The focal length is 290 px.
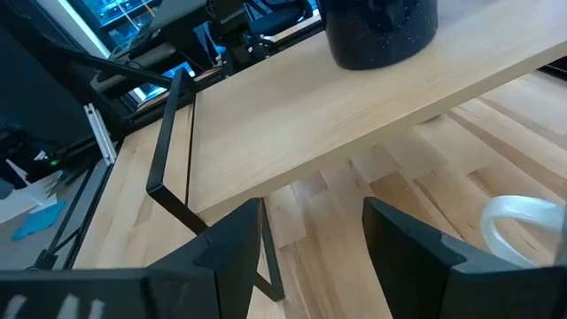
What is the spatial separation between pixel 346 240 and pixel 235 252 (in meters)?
0.250

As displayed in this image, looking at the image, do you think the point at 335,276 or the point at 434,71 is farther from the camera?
the point at 335,276

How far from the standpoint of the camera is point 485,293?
49mm

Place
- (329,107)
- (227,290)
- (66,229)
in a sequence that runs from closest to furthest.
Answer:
(227,290)
(329,107)
(66,229)

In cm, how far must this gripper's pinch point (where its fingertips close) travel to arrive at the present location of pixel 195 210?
11.1

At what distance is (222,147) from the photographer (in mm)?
233

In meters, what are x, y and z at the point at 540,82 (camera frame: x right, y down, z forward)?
(0.309, -0.094, 0.349)

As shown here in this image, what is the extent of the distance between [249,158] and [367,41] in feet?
0.412

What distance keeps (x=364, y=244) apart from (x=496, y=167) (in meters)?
0.157

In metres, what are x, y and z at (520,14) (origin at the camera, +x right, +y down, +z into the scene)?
(0.168, -0.106, 0.207)

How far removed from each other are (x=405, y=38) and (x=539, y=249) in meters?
0.201

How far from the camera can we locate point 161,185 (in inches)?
6.72

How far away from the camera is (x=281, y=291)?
28.6 cm

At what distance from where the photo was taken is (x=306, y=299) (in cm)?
27.5

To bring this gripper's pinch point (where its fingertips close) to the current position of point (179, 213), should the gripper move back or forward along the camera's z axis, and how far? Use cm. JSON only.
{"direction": "forward", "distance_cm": 7.2}

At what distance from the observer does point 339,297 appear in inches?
10.39

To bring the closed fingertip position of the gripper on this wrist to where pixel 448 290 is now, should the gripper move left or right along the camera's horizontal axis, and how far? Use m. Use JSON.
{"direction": "right", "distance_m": 0.022}

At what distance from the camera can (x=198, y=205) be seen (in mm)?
194

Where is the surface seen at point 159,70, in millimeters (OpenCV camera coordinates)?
(-452, -312, 997)

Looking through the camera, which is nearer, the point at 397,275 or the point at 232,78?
the point at 397,275

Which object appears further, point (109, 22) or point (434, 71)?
point (109, 22)

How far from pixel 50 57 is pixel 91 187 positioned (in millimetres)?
281

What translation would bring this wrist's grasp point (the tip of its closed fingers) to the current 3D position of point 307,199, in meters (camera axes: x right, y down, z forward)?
(0.013, 0.031, 0.249)

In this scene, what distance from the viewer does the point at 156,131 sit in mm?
678

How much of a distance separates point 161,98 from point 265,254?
0.607 metres

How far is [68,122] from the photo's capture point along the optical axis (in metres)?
0.765

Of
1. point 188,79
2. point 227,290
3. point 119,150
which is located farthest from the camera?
point 119,150
